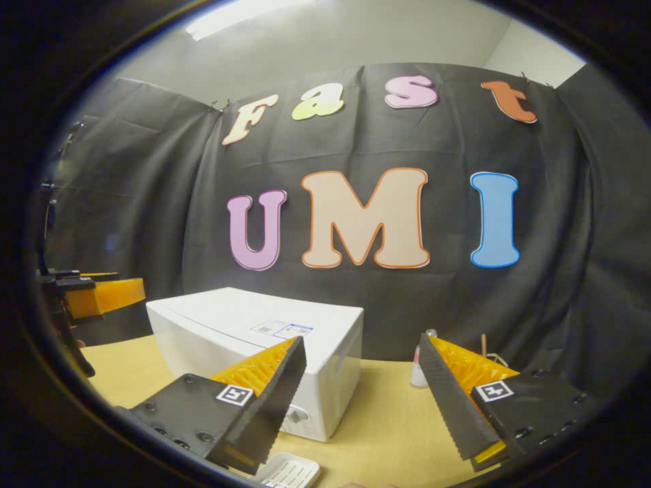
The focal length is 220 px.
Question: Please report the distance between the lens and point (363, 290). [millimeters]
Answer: 586 millimeters.

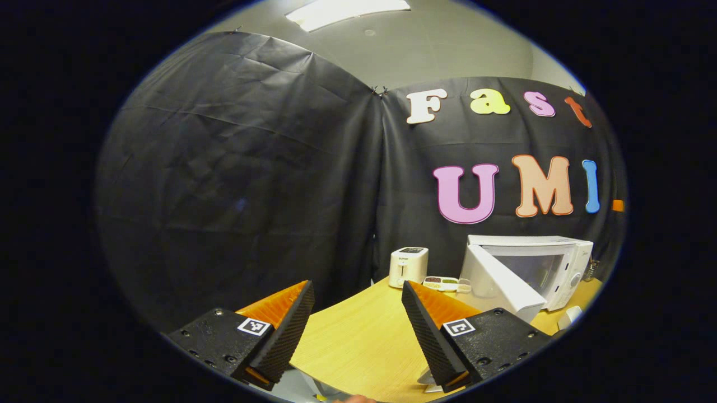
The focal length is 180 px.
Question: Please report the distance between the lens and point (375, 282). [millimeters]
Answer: 852 millimeters.

